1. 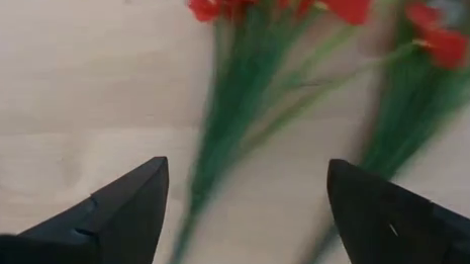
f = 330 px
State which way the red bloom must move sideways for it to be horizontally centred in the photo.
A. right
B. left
B
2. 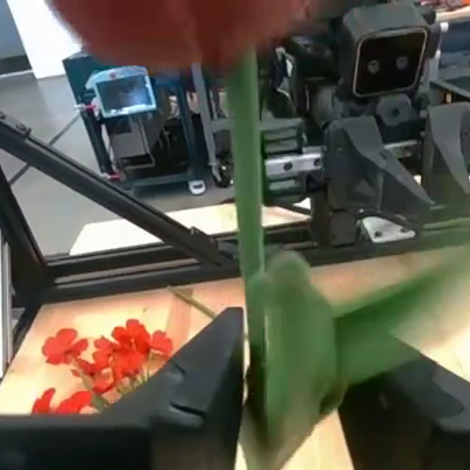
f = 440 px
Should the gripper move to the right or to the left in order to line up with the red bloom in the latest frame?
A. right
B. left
B
